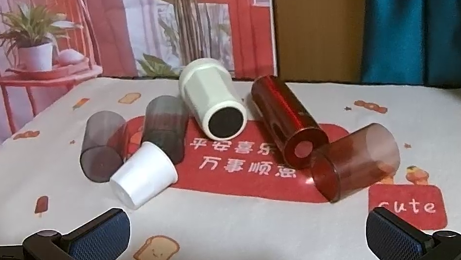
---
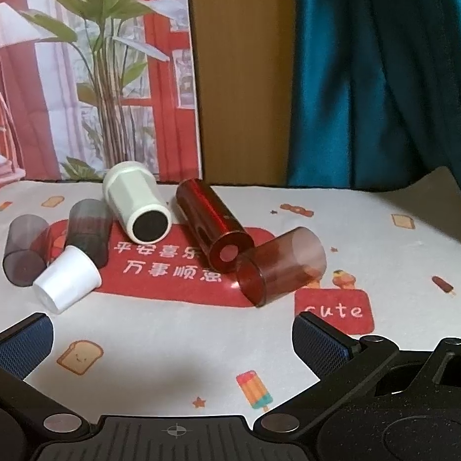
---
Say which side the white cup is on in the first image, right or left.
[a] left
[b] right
[a] left
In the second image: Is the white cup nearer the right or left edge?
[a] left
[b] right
[a] left
